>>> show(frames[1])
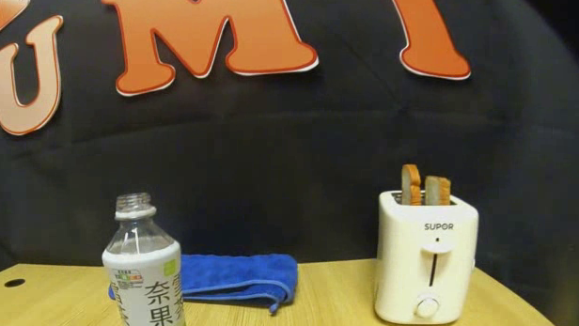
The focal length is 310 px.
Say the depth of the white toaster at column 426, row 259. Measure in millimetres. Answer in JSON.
{"estimate_mm": 286}
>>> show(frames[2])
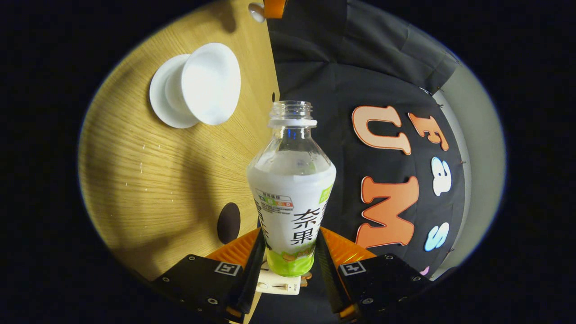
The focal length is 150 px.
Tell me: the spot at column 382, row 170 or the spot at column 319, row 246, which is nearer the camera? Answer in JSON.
{"estimate": "spot at column 319, row 246"}
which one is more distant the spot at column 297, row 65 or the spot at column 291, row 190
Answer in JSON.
{"estimate": "spot at column 297, row 65"}
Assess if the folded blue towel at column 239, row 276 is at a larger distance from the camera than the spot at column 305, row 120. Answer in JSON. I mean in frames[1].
{"estimate": false}
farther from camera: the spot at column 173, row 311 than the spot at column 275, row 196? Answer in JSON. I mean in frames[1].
{"estimate": false}
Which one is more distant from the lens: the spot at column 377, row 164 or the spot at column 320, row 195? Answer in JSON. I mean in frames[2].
{"estimate": "spot at column 377, row 164"}
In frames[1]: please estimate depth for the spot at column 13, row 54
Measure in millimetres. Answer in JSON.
{"estimate_mm": 465}
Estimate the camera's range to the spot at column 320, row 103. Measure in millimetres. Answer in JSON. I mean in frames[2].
{"estimate_mm": 564}
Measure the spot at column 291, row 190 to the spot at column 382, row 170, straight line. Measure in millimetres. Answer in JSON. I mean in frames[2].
{"estimate_mm": 555}
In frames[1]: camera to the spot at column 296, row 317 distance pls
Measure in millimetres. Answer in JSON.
{"estimate_mm": 349}
